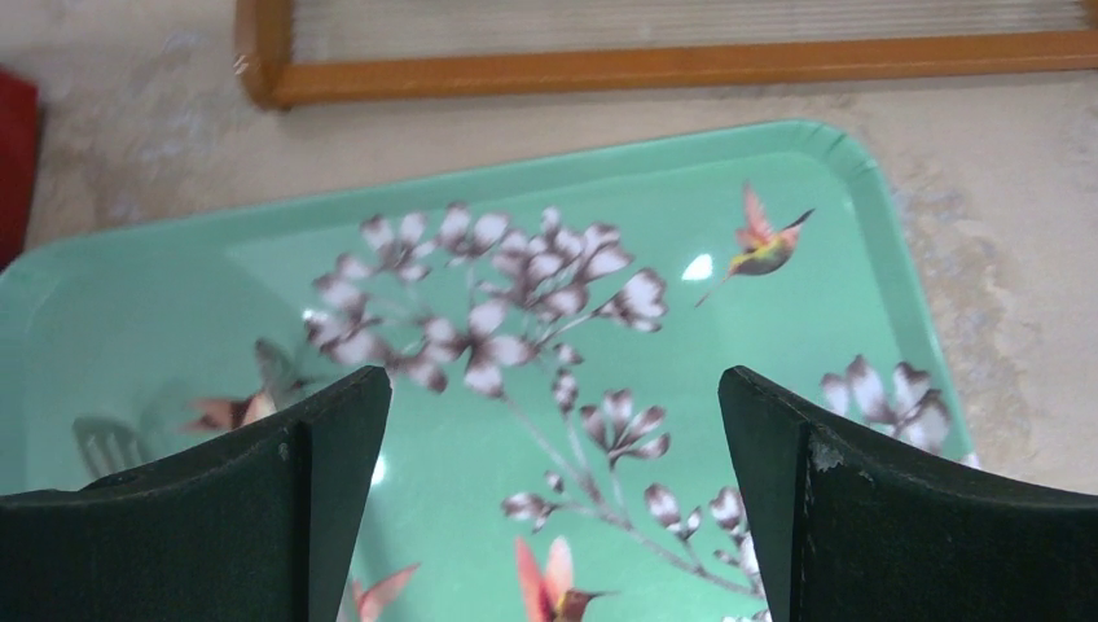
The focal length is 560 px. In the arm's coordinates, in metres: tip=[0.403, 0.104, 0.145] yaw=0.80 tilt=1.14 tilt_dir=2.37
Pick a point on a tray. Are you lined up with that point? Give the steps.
Tray: at (554, 467)
Spot straight below the gripper: (554, 414)
Error right in the picture ≈ 0.000 m
Error up in the picture ≈ -0.024 m
Picture right, in the arm's axes = (cos(yaw), sin(yaw)) = (cos(0.80), sin(0.80)) = (0.697, 0.717)
Picture up, in the arm's axes = (-sin(yaw), cos(yaw)) = (-0.717, 0.697)
Move = error right · picture right + error up · picture up = 0.000 · (0.697, 0.717) + (-0.024) · (-0.717, 0.697) = (0.017, -0.017) m
New position = tip + move = (0.403, 0.104) + (0.017, -0.017) = (0.420, 0.087) m
Length of the move = √(0.017² + (-0.017)²) = 0.024 m
Lined up (within 0.02 m)? 0.024 ≥ 0.02, so no
